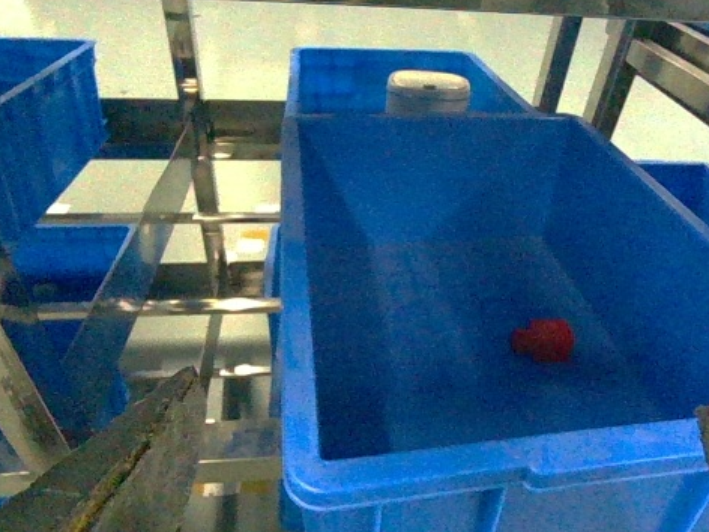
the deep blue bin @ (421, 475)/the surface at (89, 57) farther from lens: The surface at (89, 57)
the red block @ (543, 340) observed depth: 58.1 centimeters
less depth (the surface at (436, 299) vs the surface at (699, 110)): The surface at (436, 299)
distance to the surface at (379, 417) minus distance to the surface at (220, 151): -60.7 centimeters
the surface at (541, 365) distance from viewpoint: 59.1 centimeters
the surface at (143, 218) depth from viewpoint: 73.3 centimeters
